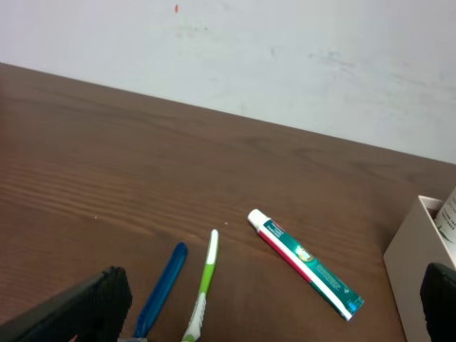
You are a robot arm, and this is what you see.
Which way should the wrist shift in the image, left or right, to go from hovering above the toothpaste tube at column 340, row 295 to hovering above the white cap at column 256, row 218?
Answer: Left.
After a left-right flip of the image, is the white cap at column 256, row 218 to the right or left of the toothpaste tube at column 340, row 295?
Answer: Right.
